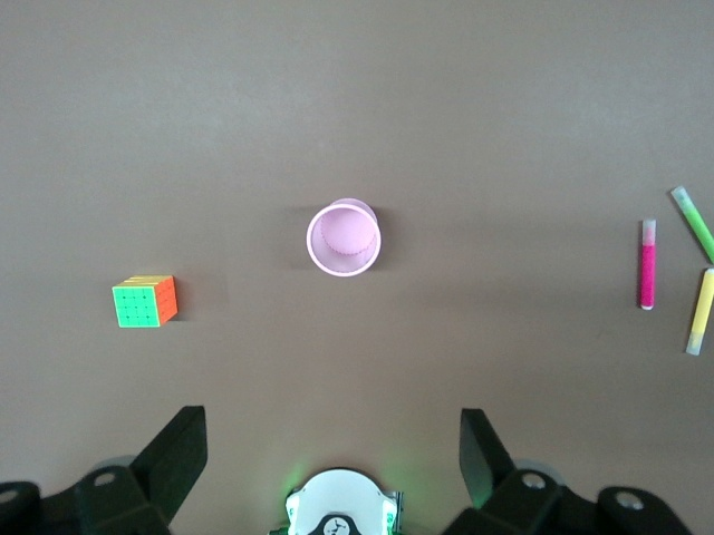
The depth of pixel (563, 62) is 56 centimetres.
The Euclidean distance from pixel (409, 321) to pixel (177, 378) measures 39 centimetres.
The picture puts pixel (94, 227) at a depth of 64 centimetres.
